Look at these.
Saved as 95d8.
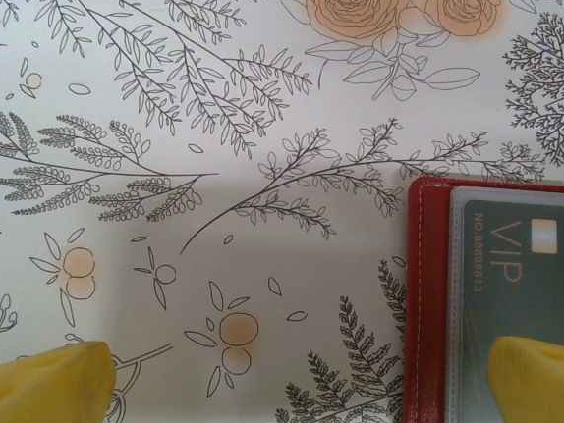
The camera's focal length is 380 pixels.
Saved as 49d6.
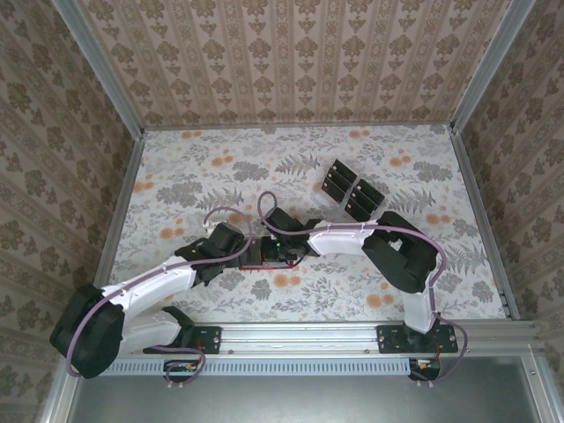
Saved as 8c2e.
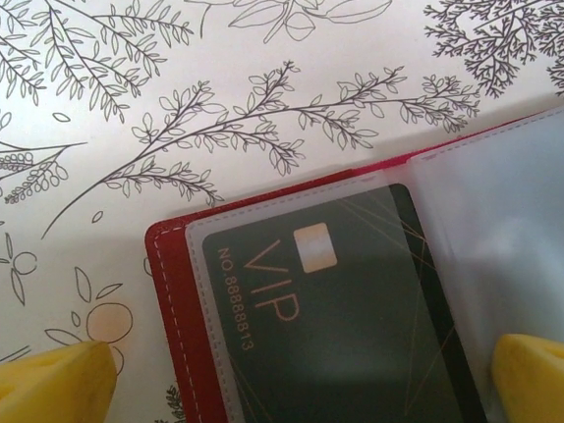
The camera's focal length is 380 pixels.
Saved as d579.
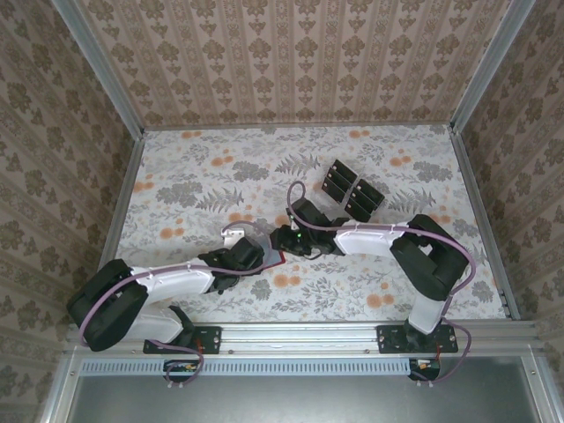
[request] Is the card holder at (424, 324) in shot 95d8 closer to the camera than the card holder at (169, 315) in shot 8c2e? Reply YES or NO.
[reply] NO
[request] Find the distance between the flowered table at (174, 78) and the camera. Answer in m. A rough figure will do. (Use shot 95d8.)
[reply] 0.14 m
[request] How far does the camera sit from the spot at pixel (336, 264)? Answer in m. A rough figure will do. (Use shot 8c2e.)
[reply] 0.09 m
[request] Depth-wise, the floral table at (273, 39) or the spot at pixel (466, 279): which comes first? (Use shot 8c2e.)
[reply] the spot at pixel (466, 279)
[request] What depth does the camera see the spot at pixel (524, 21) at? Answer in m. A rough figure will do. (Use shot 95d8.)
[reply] 0.14 m
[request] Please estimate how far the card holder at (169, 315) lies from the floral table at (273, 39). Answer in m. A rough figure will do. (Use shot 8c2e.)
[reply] 0.09 m
